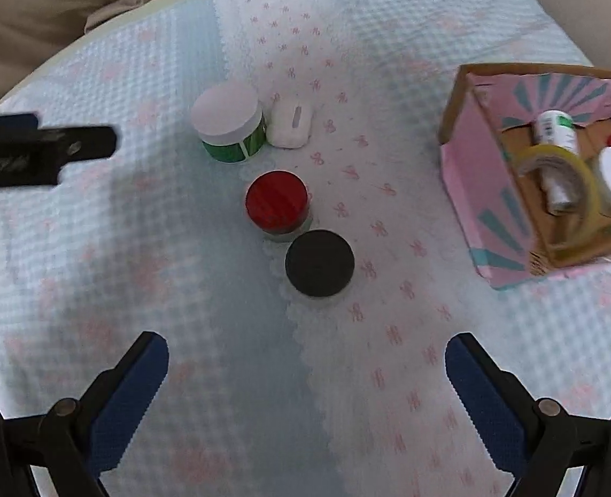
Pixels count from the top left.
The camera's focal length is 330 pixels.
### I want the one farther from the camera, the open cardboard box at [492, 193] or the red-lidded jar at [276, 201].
The red-lidded jar is more distant.

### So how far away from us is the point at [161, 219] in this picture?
Maybe 311 millimeters.

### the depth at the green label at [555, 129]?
It's roughly 241 millimeters from the lens.

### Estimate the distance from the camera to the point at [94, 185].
I'd estimate 334 millimeters.

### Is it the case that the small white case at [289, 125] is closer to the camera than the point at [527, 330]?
No.

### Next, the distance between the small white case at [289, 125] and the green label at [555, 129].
approx 276 millimeters

